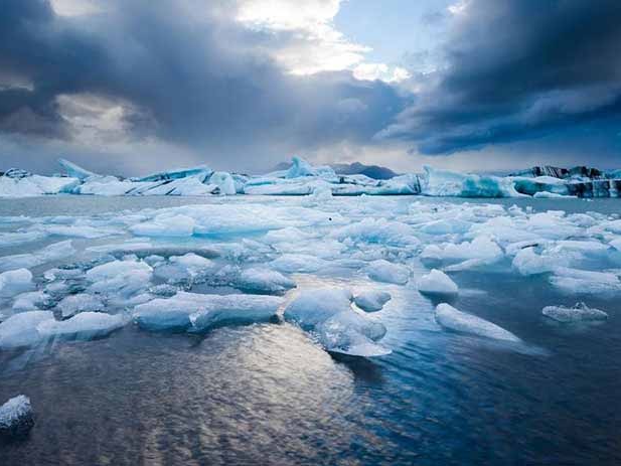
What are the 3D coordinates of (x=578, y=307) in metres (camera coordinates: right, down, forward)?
(3.26, 0.91, 4.92)

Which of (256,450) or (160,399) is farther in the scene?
(160,399)

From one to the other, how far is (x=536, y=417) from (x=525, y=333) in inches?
66.9

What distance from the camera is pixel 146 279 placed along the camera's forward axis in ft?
19.2

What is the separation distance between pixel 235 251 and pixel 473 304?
5.41 m

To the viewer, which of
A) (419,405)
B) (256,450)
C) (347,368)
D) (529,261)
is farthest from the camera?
(529,261)

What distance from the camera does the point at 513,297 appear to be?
5.60m

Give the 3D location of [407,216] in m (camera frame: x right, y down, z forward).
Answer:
(4.18, -0.70, 17.36)

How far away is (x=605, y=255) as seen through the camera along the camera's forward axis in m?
8.91

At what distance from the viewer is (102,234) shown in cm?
1198

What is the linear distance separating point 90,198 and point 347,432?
50723 millimetres

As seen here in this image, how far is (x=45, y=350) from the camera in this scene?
3.52 meters

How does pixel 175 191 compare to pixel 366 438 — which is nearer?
pixel 366 438

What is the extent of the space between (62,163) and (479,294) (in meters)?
69.8

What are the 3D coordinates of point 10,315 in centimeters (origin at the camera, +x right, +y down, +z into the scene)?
(-337, 93, 437)

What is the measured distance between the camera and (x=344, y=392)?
114 inches

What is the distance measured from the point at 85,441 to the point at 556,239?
39.4 ft

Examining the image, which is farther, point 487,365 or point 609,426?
point 487,365

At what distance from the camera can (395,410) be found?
269cm

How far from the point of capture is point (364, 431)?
8.02 feet

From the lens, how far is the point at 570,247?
943 cm

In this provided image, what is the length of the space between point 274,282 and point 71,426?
3.63 meters

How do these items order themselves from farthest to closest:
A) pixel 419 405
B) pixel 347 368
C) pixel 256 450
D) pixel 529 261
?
pixel 529 261
pixel 347 368
pixel 419 405
pixel 256 450
